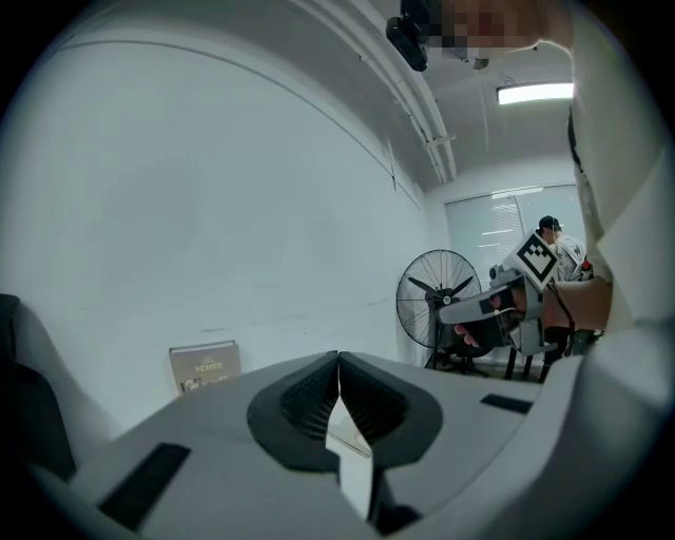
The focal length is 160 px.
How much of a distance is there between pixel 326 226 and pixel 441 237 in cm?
240.2

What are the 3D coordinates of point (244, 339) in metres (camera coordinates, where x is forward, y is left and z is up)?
(0.389, 0.265, -0.194)

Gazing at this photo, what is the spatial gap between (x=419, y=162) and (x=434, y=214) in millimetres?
1076

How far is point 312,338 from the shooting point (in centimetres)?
55.9

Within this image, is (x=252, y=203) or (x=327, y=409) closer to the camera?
(x=327, y=409)

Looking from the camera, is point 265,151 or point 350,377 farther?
point 265,151

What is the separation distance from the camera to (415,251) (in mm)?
1575

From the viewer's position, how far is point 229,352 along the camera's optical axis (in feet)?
1.078

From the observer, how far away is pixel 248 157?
0.433 metres

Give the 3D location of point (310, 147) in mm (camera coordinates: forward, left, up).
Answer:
(647, 134, 592)

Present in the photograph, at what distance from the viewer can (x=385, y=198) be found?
1.179 m

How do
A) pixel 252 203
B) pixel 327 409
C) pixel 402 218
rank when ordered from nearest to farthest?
pixel 327 409 < pixel 252 203 < pixel 402 218

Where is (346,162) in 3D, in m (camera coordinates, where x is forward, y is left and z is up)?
(0.843, -0.047, 0.639)

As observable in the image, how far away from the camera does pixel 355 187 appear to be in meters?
0.882

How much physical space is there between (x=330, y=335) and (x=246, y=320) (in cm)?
34.2

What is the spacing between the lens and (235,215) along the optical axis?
0.405m

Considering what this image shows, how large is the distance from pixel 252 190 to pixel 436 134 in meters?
2.203

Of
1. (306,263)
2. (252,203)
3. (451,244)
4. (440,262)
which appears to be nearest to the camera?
(252,203)

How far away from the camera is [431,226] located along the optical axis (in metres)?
2.430

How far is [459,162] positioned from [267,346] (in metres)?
3.635

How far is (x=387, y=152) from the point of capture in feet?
4.693

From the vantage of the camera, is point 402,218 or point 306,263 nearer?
point 306,263

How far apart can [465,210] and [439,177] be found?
27.35 inches
